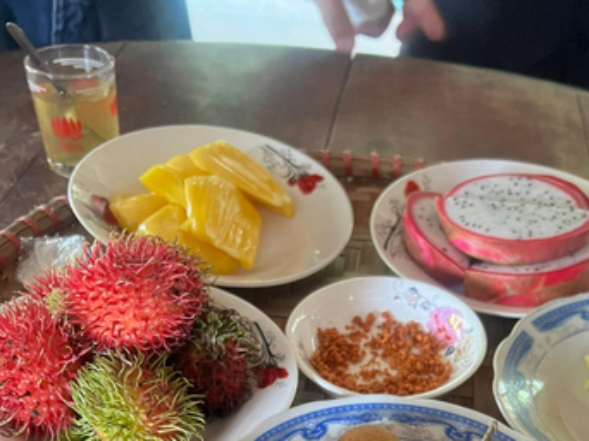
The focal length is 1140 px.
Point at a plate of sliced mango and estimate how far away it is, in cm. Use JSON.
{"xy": [217, 202], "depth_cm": 68.0}
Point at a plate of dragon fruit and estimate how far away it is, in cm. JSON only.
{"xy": [508, 233], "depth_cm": 68.5}
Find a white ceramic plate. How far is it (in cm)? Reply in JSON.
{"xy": [276, 236], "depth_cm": 73.0}
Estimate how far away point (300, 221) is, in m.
0.740
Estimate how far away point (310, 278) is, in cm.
70.1
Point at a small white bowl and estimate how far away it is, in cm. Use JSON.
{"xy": [402, 310], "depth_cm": 67.6}
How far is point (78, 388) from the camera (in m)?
0.541
